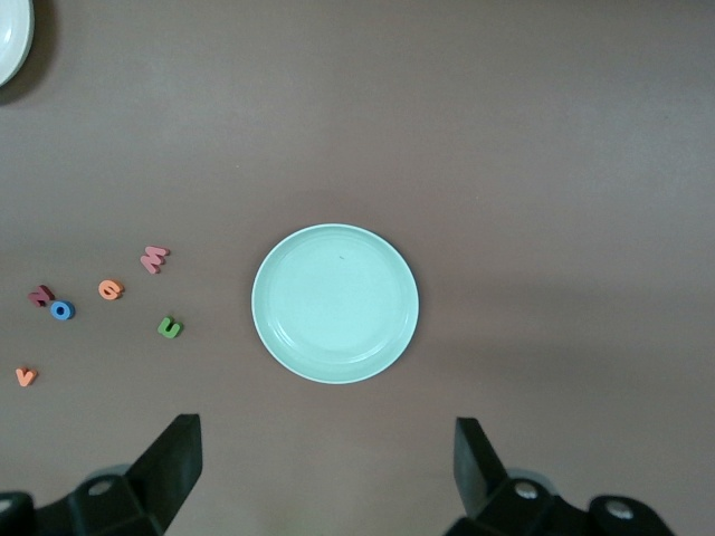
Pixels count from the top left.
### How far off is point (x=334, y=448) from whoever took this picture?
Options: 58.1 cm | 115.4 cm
58.1 cm

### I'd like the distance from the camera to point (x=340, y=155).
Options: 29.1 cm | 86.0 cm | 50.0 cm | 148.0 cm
50.0 cm

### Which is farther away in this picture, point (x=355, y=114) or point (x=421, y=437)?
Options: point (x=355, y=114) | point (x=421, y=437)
point (x=421, y=437)

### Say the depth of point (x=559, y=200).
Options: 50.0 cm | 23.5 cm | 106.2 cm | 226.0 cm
50.0 cm

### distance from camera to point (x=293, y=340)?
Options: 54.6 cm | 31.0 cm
54.6 cm

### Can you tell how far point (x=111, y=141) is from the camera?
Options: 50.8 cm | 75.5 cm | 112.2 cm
50.8 cm

